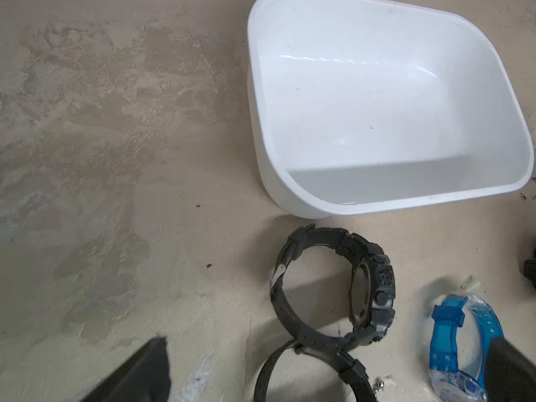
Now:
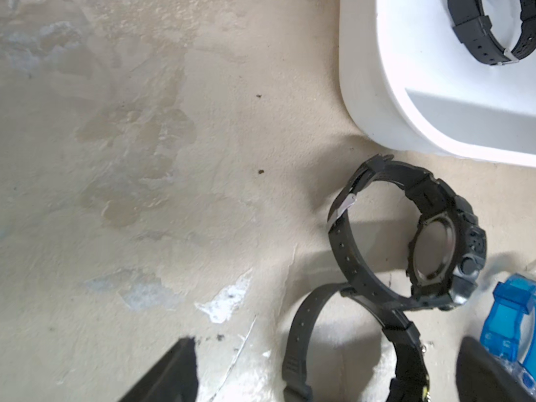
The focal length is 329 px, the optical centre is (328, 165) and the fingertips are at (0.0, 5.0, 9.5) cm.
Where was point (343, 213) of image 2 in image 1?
[276, 282]
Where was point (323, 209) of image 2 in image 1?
[267, 283]
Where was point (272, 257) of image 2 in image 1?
[229, 335]
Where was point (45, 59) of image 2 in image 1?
[23, 223]
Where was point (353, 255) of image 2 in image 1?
[289, 315]
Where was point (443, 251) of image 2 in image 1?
[365, 291]
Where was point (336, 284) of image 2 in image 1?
[286, 344]
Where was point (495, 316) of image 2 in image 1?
[437, 336]
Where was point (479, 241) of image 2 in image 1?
[387, 275]
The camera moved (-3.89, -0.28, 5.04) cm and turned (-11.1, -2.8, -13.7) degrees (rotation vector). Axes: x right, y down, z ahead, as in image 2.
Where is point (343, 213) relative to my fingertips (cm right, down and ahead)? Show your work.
Same point in image 1: (276, 282)
Lens distortion: small
Without the rotation = (276, 282) rotated by (11.1, 2.8, 13.7) degrees = (277, 201)
Disparity in x = 277 − 343 = -66 px
Pixels from centre = 277 − 328 = -51 px
Depth = (focal length × move right − pixels from centre × move ahead) / disparity = (329 × (-3.89) − (-51) × 5.04) / (-66) = (-1279.81 − (-257.04)) / (-66) = -1022.77 / (-66) = 15.5 cm
Right of the camera ≈ 0.7 cm
Down from the camera ≈ 2.1 cm
From the fingertips = (right, down, depth) − fingertips = (0.7, 2.1, 15.5) − (0.0, 5.0, 9.5) = (0.7, -2.9, 6.0) cm
Between the fingers? no
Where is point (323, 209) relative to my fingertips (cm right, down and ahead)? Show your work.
Same point in image 1: (267, 283)
Lens distortion: small
Without the rotation = (267, 283) rotated by (11.1, 2.8, 13.7) degrees = (268, 200)
Disparity in x = 268 − 323 = -55 px
Pixels from centre = 268 − 328 = -60 px
Depth = (focal length × move right − pixels from centre × move ahead) / disparity = (329 × (-3.89) − (-60) × 5.04) / (-55) = (-1279.81 − (-302.4)) / (-55) = -977.41 / (-55) = 17.8 cm
Right of the camera = (x − centre x) × depth / focal length = (323 − 328) × 17.8 / 329 = -0.3 cm
Down from the camera = (y − centre y) × depth / focal length = (209 − 165) × 17.8 / 329 = 2.4 cm
From the fingertips = (right, down, depth) − fingertips = (-0.3, 2.4, 17.8) − (0.0, 5.0, 9.5) = (-0.3, -2.6, 8.3) cm
Between the fingers? no
